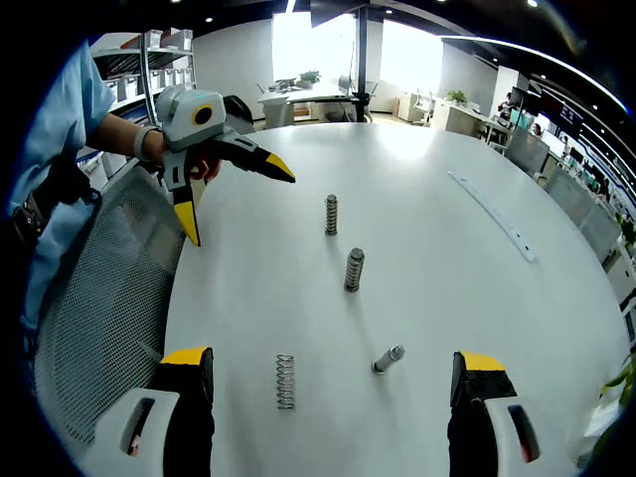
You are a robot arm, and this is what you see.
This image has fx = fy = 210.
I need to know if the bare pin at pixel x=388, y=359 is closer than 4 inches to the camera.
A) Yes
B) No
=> B
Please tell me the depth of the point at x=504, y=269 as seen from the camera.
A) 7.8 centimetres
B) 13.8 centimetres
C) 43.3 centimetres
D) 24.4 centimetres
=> D
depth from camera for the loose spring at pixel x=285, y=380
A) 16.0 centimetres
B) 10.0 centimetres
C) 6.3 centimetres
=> A
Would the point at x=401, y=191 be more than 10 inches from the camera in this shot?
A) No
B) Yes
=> B
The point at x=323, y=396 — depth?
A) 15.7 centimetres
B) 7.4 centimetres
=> A
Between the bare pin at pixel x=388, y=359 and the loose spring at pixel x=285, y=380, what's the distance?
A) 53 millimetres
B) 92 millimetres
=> B
